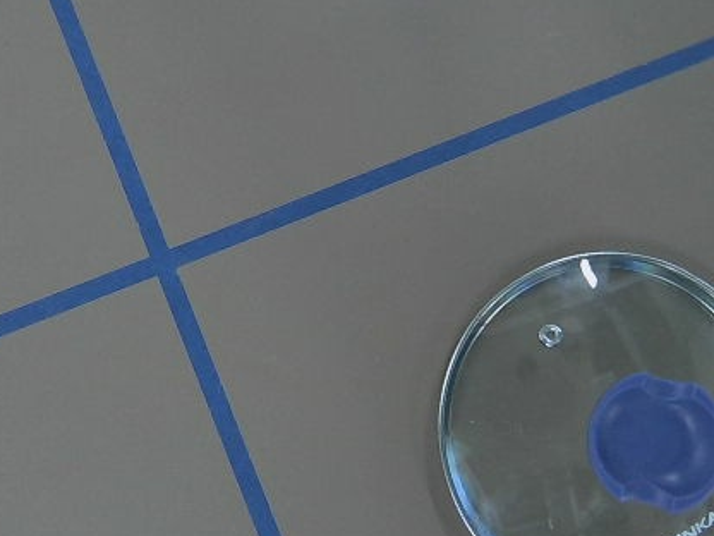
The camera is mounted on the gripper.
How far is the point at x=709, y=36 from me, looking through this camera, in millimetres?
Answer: 435 mm
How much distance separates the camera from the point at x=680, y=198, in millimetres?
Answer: 427 mm
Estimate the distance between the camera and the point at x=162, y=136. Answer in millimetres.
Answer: 396 mm
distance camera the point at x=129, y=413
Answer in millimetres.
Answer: 384 mm
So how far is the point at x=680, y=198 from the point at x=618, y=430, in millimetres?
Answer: 134 mm
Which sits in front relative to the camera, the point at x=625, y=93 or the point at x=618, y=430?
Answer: the point at x=618, y=430
